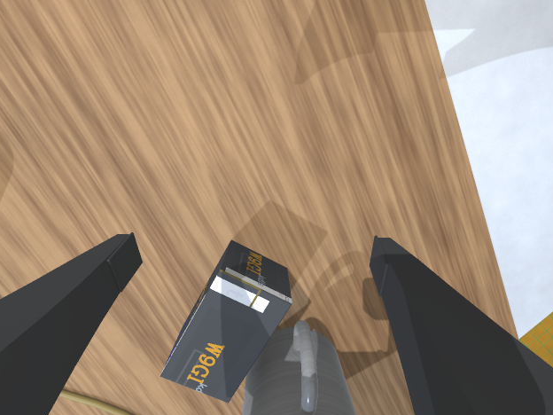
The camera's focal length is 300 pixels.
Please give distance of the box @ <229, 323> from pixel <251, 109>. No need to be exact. Estimated: 16 cm.
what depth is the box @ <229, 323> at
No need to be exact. I'd say 20 cm.
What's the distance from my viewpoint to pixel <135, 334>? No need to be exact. About 27 cm from the camera.
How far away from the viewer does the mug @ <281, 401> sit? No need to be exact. The mug @ <281, 401> sits about 20 cm away.
